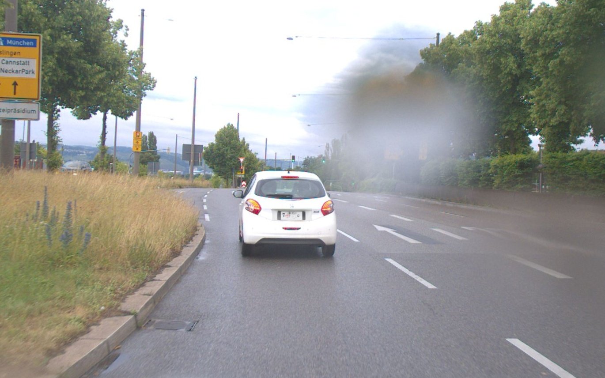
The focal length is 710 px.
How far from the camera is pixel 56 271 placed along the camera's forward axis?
8.74m

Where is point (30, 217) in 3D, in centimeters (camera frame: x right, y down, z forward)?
(-422, 42, 1120)

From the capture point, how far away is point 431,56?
49.2m

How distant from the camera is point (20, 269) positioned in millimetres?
8625

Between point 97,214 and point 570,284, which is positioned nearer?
point 570,284

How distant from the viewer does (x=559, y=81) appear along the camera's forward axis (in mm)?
29515

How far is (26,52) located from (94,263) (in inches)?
498

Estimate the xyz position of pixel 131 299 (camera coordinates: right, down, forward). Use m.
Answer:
(-1.84, 1.13, 7.79)

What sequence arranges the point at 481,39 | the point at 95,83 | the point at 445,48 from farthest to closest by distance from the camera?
the point at 445,48 > the point at 481,39 > the point at 95,83

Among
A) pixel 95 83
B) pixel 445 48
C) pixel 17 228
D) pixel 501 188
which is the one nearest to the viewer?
pixel 17 228

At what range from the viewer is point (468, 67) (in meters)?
47.9

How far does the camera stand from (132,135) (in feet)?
166

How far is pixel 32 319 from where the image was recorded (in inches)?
258

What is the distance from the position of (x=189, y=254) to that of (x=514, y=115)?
3008 centimetres

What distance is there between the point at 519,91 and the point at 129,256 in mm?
31637

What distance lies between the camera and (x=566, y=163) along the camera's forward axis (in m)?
28.8

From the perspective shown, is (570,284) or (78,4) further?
(78,4)

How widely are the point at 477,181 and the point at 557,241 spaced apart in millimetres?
21806

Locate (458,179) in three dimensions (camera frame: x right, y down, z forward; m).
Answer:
(9.29, -0.55, 42.33)

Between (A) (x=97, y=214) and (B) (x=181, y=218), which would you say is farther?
(B) (x=181, y=218)

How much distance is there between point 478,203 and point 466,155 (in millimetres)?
11431

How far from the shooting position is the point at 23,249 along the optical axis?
9.54 metres

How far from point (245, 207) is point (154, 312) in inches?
224
